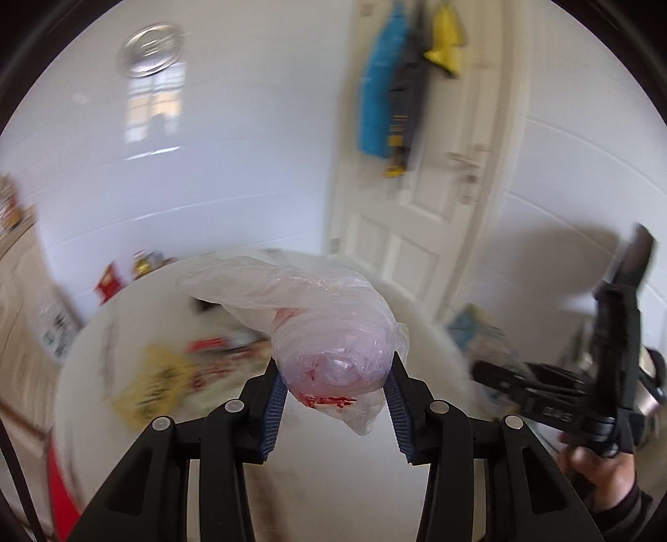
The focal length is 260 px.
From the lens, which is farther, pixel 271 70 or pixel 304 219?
pixel 304 219

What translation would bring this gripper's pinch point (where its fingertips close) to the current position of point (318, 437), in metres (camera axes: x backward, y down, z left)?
(-0.098, 0.112, 0.018)

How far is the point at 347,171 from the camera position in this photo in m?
1.377

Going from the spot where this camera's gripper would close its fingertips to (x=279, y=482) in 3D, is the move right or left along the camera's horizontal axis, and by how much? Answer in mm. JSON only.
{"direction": "left", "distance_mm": 50}

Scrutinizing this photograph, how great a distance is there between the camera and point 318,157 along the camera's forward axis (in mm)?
1378

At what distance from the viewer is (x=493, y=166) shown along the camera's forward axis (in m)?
0.739

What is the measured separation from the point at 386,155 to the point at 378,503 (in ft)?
3.872

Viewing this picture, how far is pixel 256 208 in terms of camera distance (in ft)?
4.327

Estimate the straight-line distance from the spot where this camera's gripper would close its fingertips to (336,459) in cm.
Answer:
15.0

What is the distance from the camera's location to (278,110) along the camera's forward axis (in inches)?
42.54

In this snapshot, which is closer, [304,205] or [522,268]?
[522,268]

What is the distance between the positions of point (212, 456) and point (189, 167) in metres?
1.278

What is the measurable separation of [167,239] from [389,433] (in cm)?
128.1

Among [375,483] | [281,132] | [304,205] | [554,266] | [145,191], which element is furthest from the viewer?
[304,205]

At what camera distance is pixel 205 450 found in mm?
56

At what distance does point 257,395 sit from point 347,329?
0.142 ft

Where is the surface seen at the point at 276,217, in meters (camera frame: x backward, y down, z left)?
(-1.428, -0.400, 0.340)

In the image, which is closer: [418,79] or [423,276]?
[418,79]

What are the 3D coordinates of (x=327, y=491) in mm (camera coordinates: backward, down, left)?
(-183, 180, 8)

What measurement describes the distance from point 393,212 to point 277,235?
0.687m

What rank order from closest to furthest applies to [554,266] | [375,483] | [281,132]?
[375,483]
[554,266]
[281,132]

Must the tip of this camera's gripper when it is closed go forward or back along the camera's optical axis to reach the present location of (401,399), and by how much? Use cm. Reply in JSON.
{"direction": "back", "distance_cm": 4.6}

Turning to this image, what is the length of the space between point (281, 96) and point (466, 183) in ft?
3.188

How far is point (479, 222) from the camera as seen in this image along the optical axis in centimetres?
86.5

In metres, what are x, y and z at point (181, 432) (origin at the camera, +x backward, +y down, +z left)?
(-0.064, 0.046, 0.050)

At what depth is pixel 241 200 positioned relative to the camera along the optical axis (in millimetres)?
1246

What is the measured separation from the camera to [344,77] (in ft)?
3.776
